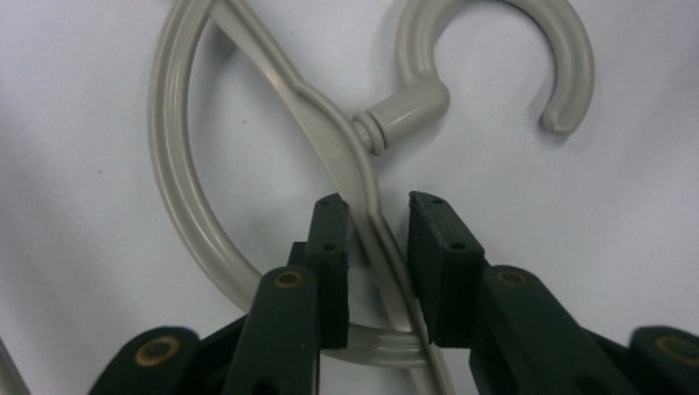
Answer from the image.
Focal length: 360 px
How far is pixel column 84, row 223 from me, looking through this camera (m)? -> 0.104 m.
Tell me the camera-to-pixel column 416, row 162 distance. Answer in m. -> 0.111 m.
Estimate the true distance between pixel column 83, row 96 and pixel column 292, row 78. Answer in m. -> 0.068 m.
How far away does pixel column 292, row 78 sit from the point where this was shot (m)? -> 0.087 m.
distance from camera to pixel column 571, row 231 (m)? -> 0.113 m.
